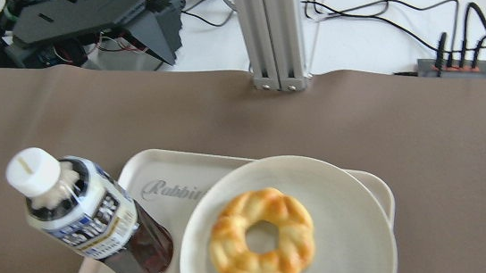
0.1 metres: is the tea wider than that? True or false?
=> false
